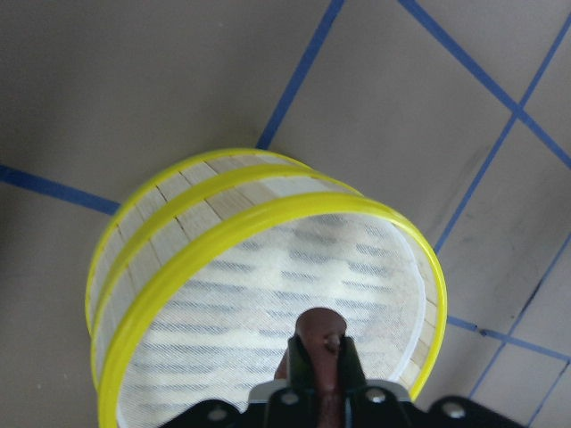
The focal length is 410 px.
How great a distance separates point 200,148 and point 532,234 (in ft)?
1.45

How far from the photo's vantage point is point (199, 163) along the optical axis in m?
0.27

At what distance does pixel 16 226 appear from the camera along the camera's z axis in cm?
25.9

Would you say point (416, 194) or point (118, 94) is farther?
point (416, 194)

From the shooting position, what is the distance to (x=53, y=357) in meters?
0.30

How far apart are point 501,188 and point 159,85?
38.1 centimetres

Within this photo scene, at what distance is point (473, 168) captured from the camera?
1.409 ft

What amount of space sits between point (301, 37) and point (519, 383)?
0.65m

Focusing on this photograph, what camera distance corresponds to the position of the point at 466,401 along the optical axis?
0.11 m

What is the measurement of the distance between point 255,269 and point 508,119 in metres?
0.34

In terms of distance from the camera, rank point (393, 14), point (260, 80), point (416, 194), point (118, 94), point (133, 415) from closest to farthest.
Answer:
1. point (133, 415)
2. point (118, 94)
3. point (260, 80)
4. point (393, 14)
5. point (416, 194)

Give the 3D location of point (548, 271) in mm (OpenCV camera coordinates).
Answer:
(359, 81, 571)

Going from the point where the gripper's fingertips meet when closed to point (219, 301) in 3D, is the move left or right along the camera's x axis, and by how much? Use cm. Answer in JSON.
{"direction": "left", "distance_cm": 5.3}

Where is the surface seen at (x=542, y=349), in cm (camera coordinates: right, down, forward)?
(39.9, 21.4, 64.7)

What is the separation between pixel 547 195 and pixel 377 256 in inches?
13.46

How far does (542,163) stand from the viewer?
18.85 inches

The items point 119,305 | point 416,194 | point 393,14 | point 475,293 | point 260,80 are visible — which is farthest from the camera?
point 475,293

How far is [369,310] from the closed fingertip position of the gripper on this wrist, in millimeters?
151

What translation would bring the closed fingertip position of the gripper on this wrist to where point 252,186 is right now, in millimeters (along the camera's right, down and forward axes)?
(-32, -73, 66)

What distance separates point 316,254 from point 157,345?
0.11 metres

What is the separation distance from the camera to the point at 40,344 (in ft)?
0.96

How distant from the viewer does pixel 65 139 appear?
0.835 feet

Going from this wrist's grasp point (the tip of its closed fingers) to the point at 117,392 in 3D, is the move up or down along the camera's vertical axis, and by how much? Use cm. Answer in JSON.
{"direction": "down", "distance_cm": 2.5}

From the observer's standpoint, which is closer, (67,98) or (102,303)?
(102,303)

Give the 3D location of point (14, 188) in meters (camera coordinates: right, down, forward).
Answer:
(-0.168, -0.015, 0.252)

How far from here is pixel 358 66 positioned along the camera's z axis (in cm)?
32.8

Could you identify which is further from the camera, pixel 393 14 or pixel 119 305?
pixel 393 14
